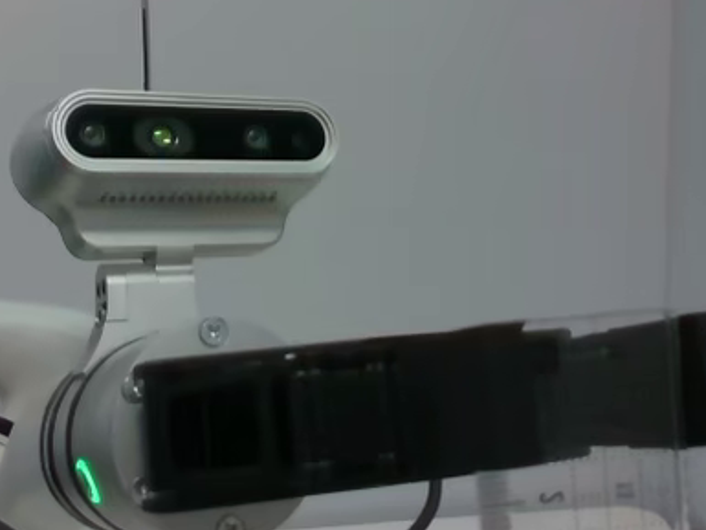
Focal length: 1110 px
Roughly how far is pixel x=398, y=105 from pixel x=272, y=83 in the actual scene (millimetres)? Answer: 94
depth of pixel x=272, y=83
In millimetres, please. Answer: 771
Can you measure pixel x=629, y=292 to pixel x=497, y=61 (millimetres)? Answer: 208
the depth at pixel x=604, y=120 (millimetres)? Answer: 833
Pixel x=398, y=105 closer than pixel x=140, y=140? Reply YES or NO. Answer: NO
Tell me the distance from the viewpoint to pixel x=629, y=292. In millimetres, please. Answer: 865
Camera distance of pixel x=609, y=182 (millimetres)? Answer: 844
Range to pixel x=497, y=61 (millimetres)? Answer: 806
